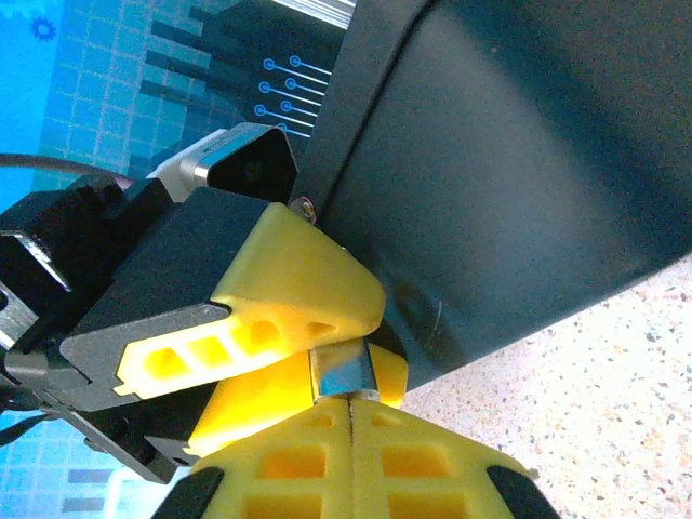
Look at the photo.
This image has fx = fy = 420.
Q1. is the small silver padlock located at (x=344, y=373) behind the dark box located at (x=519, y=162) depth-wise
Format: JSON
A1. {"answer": true}

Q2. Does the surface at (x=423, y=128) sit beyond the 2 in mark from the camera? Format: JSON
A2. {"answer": true}

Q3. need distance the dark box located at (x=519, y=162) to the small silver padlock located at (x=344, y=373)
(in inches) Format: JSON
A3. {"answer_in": 2}

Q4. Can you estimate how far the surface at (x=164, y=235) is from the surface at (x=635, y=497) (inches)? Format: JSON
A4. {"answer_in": 9}

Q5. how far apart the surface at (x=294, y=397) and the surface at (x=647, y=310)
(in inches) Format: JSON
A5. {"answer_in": 7}

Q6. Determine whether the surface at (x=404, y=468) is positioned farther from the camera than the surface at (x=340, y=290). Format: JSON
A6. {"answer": false}

